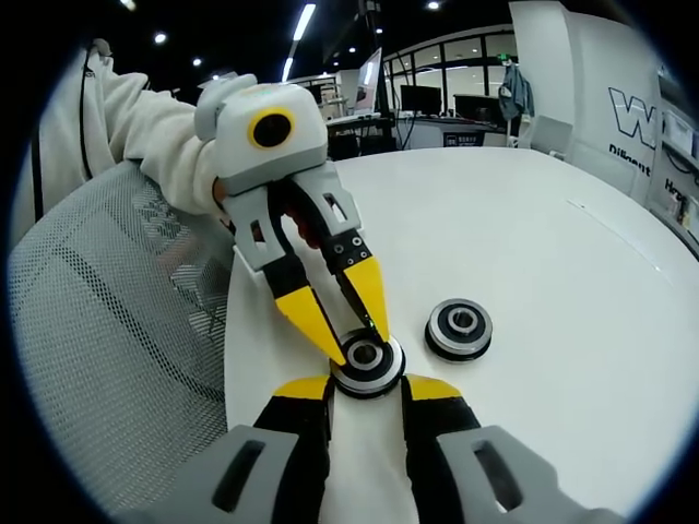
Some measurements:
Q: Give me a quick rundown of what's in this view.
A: A gripper with yellow-tipped fingers reaches down to a round metal and black part that sits between the jaws of the near gripper. A similar round part lies off to the right. Behind are monitors, a jacket hanging up and a wall with lettering on it, and a mesh-backed chair is at the left.
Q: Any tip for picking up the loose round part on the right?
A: Grip it by opposite sides of its outer rim and keep it level as you lift.
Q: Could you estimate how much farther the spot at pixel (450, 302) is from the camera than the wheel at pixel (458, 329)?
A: 21 mm.
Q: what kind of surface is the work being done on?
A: A plain white tabletop
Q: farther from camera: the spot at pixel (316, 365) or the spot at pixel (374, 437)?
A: The spot at pixel (316, 365).
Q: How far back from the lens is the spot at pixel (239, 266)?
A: 239 mm.
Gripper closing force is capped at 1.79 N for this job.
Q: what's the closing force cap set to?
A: 1.79 N
